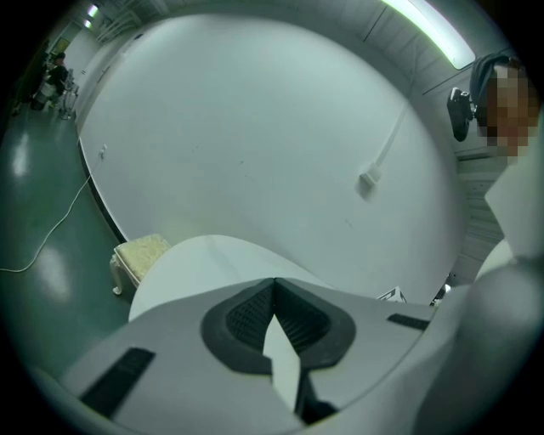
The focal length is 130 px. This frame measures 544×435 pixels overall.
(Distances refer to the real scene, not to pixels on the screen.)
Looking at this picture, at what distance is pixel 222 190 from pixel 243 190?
0.331 ft

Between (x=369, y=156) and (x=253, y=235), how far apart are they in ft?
2.348

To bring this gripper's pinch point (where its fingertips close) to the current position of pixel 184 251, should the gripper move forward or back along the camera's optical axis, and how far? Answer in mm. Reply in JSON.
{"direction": "forward", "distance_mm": 97}

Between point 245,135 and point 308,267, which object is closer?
point 245,135

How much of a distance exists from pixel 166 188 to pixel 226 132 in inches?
16.87

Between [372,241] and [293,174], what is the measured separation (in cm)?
56.6

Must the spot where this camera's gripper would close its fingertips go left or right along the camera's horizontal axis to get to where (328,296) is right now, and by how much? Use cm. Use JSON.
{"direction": "right", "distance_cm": 3.0}

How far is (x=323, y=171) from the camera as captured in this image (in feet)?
1.809

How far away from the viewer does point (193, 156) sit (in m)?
0.542

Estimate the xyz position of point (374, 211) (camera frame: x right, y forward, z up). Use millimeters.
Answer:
(544, 575, 29)

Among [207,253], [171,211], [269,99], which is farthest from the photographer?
[171,211]

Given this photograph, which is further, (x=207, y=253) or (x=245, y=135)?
(x=245, y=135)

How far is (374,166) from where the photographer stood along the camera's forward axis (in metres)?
0.504

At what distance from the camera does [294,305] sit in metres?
0.080

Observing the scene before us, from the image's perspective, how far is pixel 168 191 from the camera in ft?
1.851

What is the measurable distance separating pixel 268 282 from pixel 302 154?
1.886 feet

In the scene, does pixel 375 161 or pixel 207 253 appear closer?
pixel 207 253

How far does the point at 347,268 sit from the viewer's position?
24.27 inches

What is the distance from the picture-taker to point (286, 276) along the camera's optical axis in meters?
0.404

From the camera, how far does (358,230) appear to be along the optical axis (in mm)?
588

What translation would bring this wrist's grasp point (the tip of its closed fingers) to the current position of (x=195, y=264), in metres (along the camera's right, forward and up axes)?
(-0.143, 0.090, -0.032)

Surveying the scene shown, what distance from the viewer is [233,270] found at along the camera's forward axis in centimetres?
26.1

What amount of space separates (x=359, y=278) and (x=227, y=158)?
3.163 feet

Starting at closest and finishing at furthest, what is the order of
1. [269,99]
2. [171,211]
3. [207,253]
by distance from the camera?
1. [207,253]
2. [269,99]
3. [171,211]

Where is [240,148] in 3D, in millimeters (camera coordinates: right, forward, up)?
(-140, 539, 313)

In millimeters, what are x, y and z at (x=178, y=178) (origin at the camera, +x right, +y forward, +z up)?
(-471, 556, 192)

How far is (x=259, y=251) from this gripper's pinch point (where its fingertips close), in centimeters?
34.5
